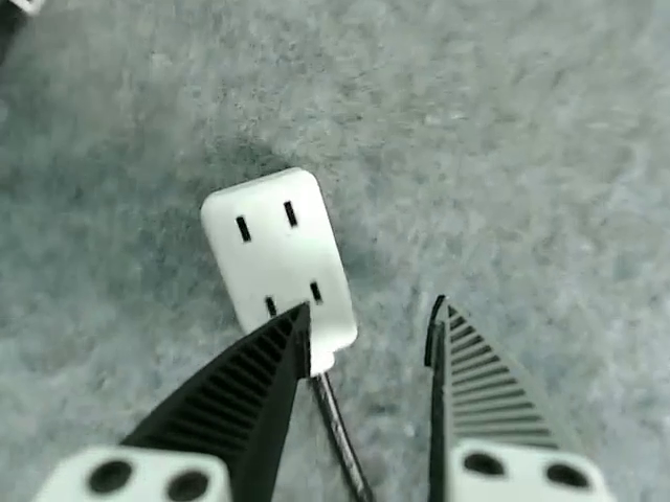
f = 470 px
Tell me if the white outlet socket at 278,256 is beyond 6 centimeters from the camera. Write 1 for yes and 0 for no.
1
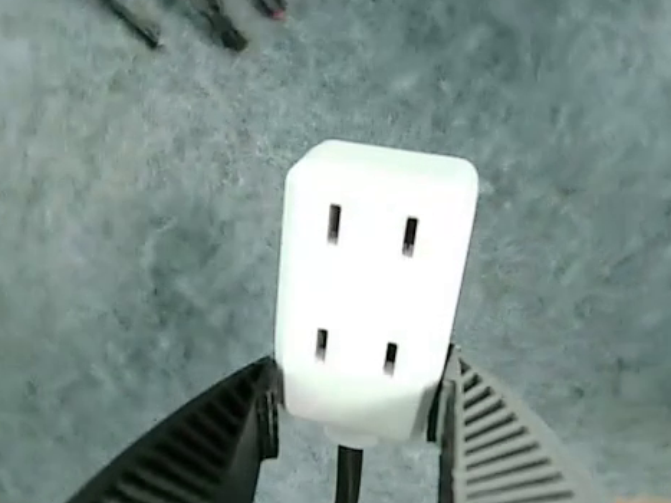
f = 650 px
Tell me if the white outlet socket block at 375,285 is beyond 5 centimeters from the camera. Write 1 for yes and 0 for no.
1
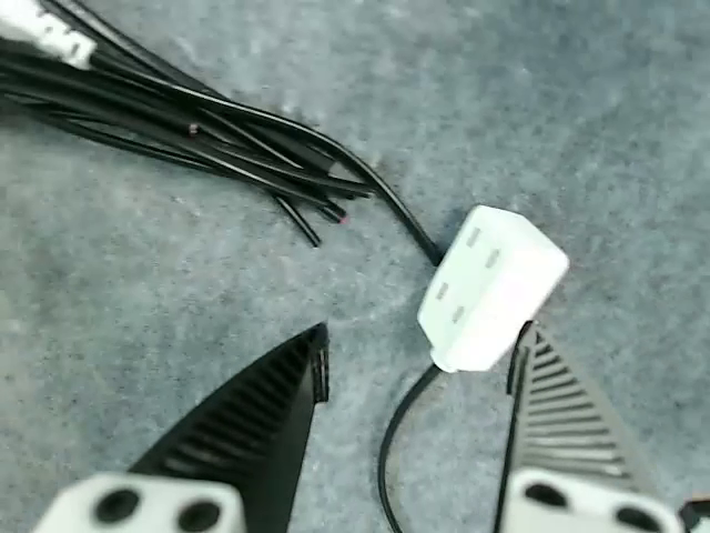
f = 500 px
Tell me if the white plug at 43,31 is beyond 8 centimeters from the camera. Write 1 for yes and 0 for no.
1
